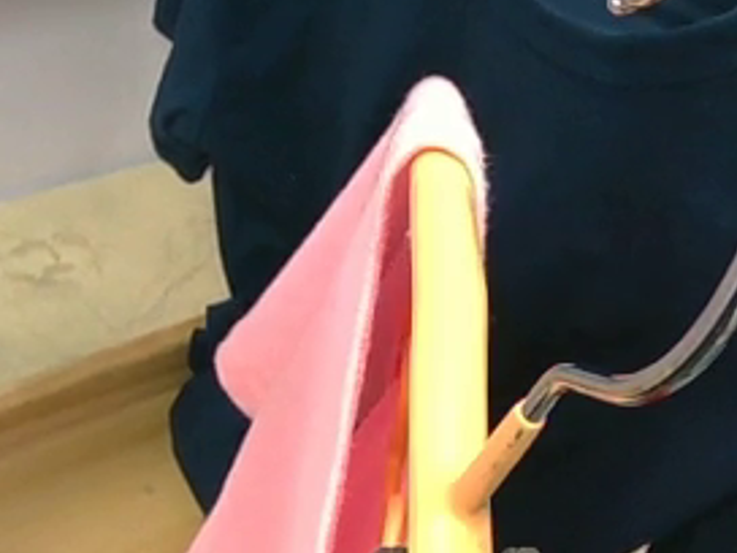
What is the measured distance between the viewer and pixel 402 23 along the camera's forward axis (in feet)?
1.448

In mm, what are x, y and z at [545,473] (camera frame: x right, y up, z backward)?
(77, -85, -449)

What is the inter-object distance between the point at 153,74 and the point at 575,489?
1.448 feet

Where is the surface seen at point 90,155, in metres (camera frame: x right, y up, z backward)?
(-0.185, 0.079, -0.760)

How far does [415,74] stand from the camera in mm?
445

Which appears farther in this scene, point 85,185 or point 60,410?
point 85,185

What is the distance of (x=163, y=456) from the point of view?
628 millimetres

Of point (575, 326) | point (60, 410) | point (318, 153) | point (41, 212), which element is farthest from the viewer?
point (41, 212)

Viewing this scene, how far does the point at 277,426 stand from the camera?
0.820 feet

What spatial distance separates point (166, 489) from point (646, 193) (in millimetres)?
364

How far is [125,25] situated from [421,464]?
60.9cm

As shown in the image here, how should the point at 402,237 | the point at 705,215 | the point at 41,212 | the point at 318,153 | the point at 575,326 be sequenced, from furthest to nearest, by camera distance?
1. the point at 41,212
2. the point at 318,153
3. the point at 575,326
4. the point at 705,215
5. the point at 402,237

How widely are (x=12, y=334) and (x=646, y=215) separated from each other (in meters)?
0.444

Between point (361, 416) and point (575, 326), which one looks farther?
point (575, 326)

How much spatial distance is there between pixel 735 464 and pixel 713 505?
0.024 metres

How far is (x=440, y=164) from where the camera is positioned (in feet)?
0.651

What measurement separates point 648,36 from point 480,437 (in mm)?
224

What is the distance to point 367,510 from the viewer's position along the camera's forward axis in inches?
8.17

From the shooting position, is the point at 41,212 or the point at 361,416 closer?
the point at 361,416

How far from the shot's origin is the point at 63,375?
1.975ft

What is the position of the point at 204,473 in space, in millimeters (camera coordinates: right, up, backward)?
(-86, -105, -569)

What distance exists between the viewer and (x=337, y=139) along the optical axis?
0.517 m

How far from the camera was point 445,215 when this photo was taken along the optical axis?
0.183 metres
